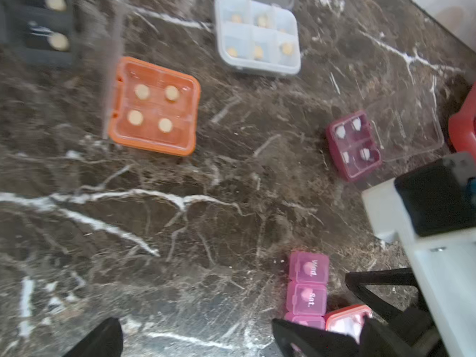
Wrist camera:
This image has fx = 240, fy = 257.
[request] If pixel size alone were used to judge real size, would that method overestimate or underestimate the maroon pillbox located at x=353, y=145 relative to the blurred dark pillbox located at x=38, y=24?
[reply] underestimate
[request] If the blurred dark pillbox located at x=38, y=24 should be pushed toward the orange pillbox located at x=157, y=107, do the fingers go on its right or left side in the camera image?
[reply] left
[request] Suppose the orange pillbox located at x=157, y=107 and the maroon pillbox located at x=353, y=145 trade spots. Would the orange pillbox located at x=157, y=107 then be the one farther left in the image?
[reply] no
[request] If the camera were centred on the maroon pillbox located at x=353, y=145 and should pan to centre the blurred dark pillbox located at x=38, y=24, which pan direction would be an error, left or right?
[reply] right
